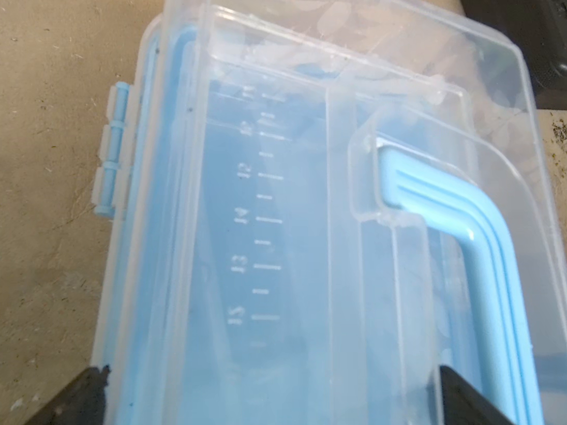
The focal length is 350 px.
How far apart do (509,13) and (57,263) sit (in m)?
0.397

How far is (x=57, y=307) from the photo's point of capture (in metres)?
0.168

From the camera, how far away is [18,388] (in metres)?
0.156

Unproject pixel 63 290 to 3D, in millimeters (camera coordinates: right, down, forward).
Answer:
(-109, 36, 171)

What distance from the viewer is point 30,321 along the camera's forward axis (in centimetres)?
16.3

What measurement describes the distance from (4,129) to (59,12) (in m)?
0.076

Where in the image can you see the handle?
(472, 263)

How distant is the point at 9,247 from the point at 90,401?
0.389 ft

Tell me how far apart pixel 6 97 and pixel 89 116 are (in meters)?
0.040

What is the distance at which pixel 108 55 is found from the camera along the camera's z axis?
202 millimetres

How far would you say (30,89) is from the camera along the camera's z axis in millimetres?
182

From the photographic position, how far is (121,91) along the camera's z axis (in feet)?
0.440

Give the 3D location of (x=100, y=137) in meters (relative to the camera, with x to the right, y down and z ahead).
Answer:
(-0.104, -0.040, 0.191)

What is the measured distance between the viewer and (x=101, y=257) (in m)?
0.180

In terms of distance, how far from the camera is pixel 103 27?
20.5 centimetres
